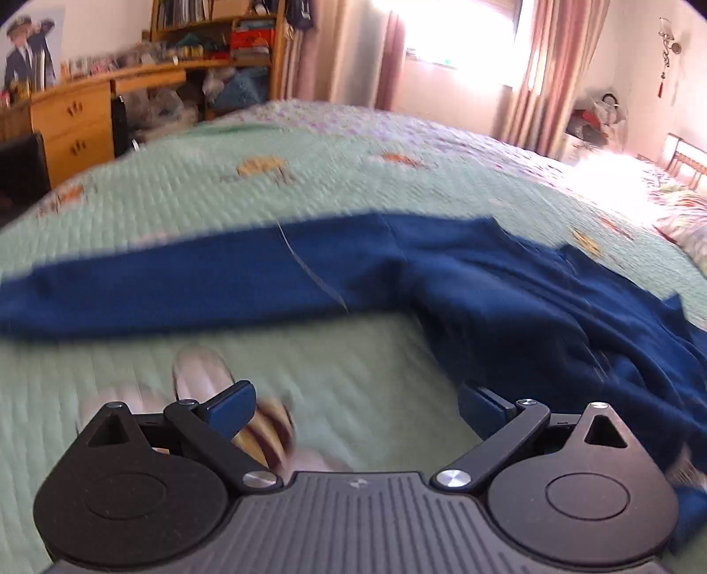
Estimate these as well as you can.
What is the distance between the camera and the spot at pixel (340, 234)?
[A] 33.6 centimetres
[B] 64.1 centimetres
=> A
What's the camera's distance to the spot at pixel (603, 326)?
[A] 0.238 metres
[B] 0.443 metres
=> A
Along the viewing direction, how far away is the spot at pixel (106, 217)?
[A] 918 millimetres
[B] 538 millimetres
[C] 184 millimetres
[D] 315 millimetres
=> D
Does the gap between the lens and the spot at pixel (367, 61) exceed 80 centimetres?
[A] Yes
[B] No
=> A
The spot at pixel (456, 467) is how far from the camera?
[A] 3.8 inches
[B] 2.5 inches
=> B
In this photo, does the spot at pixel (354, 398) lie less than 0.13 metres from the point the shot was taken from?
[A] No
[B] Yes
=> A
